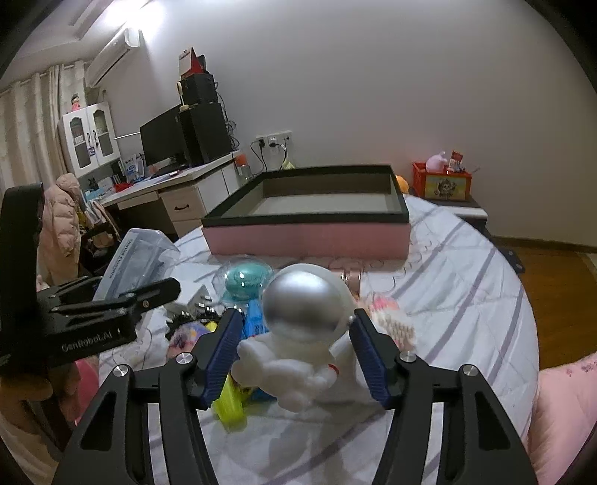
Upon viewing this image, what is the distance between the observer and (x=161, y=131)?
4.162ft

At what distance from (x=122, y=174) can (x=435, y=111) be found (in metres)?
2.673

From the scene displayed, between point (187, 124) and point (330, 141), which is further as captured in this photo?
point (330, 141)

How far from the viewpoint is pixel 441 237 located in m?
0.261

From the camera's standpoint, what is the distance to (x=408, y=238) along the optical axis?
23.1 centimetres

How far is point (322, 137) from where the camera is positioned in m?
1.224

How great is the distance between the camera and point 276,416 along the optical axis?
0.427 feet

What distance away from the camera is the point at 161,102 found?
1285 mm

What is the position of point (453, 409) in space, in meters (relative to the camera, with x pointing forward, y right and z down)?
(0.046, 0.050, 0.047)

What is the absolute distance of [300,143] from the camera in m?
1.281

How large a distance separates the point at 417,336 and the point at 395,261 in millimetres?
105

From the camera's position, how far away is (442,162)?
95.2 centimetres

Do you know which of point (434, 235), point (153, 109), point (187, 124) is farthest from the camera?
point (153, 109)

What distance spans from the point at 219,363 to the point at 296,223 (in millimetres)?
206

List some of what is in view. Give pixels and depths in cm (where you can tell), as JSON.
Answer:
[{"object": "silver helmet", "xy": [302, 309], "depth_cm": 8.2}, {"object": "clear dome", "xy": [246, 280]}]

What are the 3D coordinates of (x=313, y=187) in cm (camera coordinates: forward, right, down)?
(45.5, 4.0, -13.9)

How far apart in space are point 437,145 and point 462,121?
0.813 feet

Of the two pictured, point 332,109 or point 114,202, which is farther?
point 114,202
